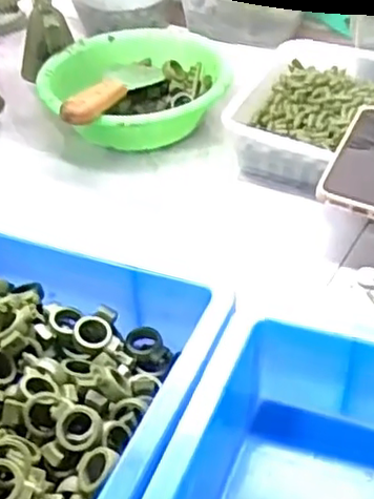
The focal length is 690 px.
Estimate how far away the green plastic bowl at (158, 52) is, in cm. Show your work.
Opposite edges: (35, 85), (232, 85)
Real size ≈ 21.6 cm
Size in pixels = 232 - 35 = 197 px
Depth = focal length * real size / size in pixels = 690 * 21.6 / 197 = 75.7 cm
